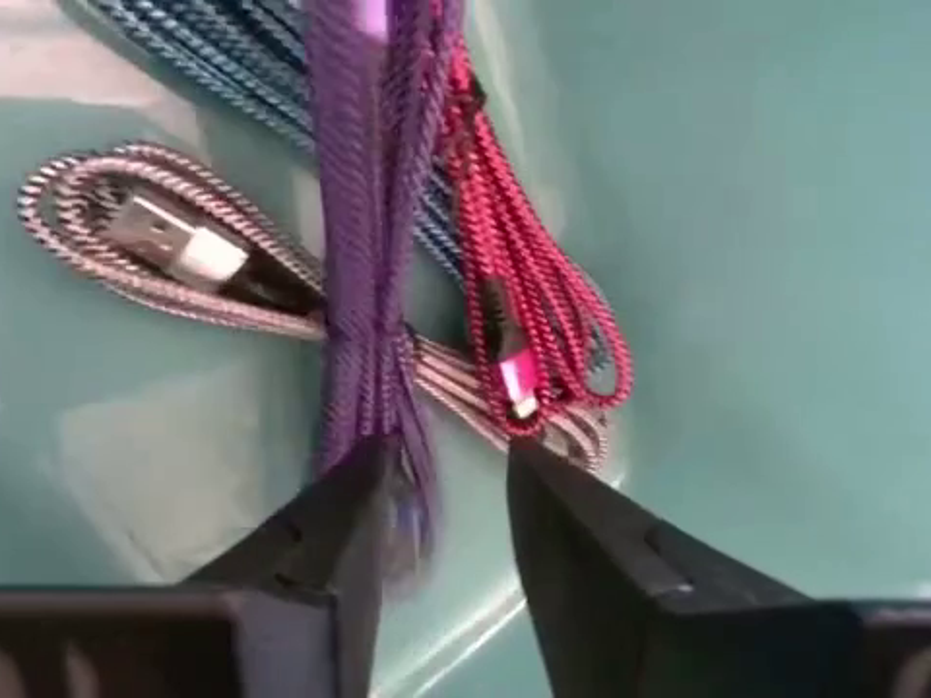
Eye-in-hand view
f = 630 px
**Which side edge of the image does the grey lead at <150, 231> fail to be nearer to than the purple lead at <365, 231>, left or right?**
right

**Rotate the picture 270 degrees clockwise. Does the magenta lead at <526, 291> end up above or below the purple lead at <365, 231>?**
above

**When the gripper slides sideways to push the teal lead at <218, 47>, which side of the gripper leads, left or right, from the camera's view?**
left

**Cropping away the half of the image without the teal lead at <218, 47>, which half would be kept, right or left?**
left

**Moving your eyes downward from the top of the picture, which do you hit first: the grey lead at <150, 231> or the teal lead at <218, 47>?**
the teal lead

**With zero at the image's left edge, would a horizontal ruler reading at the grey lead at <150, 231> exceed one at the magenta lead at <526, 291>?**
no

